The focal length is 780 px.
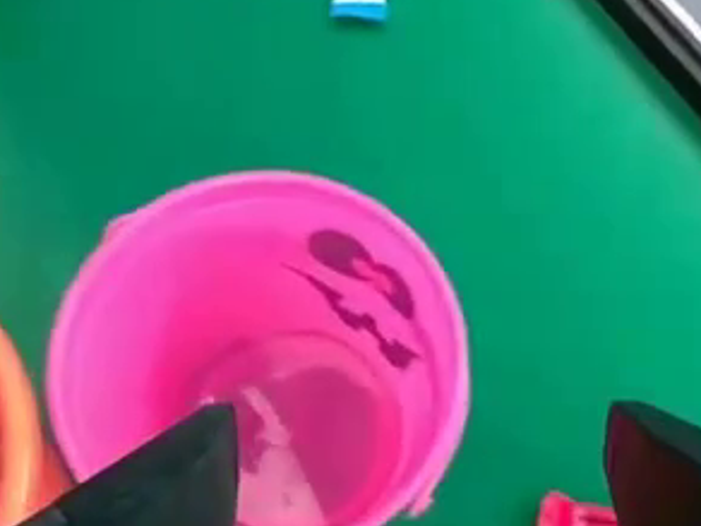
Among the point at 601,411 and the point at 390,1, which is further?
the point at 390,1

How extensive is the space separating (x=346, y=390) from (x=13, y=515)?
7.23 inches

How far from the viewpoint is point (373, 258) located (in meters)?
0.319

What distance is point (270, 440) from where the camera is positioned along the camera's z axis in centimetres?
37.5

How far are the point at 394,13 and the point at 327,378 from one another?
0.242 m

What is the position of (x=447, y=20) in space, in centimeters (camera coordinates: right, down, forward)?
(6.1, -15.1, 49.2)

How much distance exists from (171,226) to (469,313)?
0.167 metres

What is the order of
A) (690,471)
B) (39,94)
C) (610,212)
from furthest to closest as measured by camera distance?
1. (39,94)
2. (610,212)
3. (690,471)

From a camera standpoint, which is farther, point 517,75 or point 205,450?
point 517,75

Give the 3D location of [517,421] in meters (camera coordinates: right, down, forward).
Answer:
(0.082, 0.078, 0.376)

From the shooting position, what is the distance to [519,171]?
0.440 m

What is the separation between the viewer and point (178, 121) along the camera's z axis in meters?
0.464

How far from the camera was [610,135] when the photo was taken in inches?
17.68

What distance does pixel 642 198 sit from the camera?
1.411 feet

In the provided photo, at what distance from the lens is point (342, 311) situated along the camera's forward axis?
374mm

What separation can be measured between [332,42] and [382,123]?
69 millimetres

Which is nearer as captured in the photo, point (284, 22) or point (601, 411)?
point (601, 411)

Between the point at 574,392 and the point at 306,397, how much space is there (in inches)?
5.24

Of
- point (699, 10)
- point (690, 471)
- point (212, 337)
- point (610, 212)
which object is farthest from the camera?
point (699, 10)

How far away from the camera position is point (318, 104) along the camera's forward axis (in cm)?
46.6

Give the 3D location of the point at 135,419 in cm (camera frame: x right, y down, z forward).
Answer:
(-9.0, 6.6, 32.6)

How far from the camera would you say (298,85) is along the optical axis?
473 millimetres

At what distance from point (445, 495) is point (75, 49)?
1.146ft
